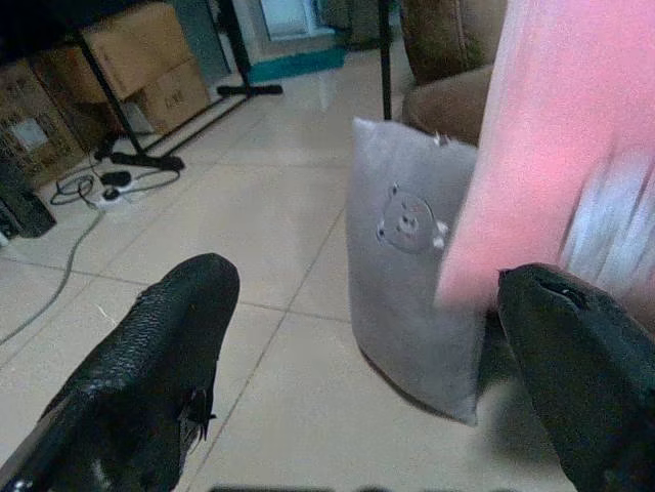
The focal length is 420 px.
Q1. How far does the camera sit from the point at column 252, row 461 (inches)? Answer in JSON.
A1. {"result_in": 25.0}

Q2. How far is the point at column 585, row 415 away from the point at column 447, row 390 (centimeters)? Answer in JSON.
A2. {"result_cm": 56.3}

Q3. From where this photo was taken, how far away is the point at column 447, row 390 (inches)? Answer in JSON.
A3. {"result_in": 23.3}

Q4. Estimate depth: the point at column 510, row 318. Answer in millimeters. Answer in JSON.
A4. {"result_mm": 95}

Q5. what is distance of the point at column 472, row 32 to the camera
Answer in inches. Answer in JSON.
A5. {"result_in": 24.4}

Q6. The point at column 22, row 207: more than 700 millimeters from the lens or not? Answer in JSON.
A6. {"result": true}

